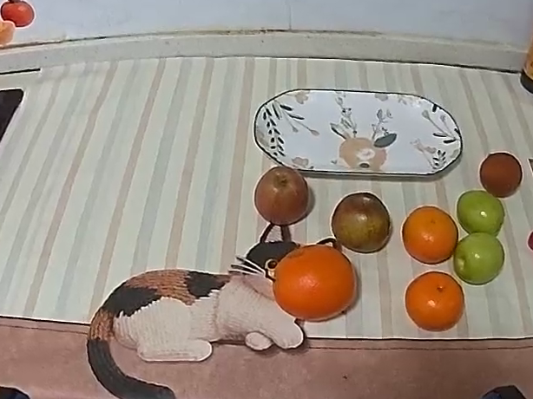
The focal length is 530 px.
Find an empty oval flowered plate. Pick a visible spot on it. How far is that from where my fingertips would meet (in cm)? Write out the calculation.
Where the fingertips would meet: at (253, 372), depth ≈ 13.1 cm
Empty oval flowered plate: at (295, 147), depth ≈ 68.9 cm
Ahead = object depth − fingertip depth = 68.9 − 13.1 = 55.8 cm
Right of the fingertips ≈ 5.3 cm
Down from the fingertips ≈ -14.7 cm
Straight-line distance = √(ahead² + right² + down²) = √(55.8² + 5.3² + (-14.7)²) = 57.9 cm
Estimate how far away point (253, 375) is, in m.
0.521
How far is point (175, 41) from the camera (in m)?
0.803
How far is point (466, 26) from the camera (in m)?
0.753
